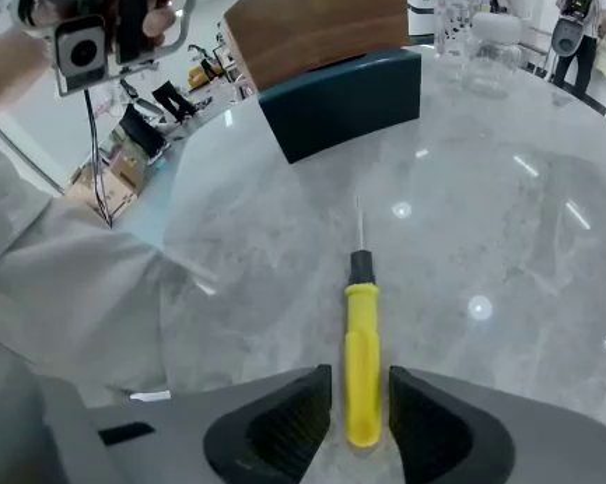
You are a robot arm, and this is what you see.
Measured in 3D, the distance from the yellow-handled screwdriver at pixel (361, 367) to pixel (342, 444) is 47 mm.
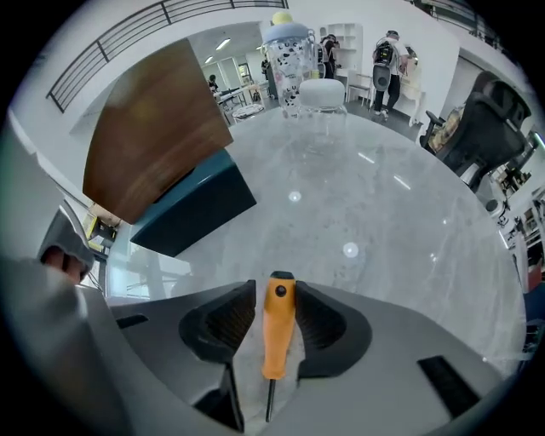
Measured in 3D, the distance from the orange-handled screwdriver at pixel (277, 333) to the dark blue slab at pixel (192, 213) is 155 mm.
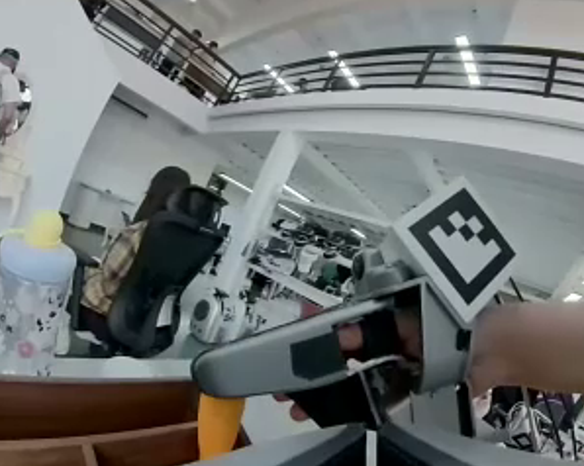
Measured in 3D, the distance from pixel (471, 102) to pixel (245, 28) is 4746 mm.
